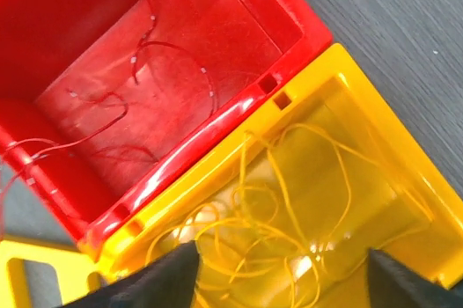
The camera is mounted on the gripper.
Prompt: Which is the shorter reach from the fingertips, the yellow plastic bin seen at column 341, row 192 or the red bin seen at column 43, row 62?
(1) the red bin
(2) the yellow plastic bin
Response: 2

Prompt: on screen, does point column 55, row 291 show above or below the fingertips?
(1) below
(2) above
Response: 1

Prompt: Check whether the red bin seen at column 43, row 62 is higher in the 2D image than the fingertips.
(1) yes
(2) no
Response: 1

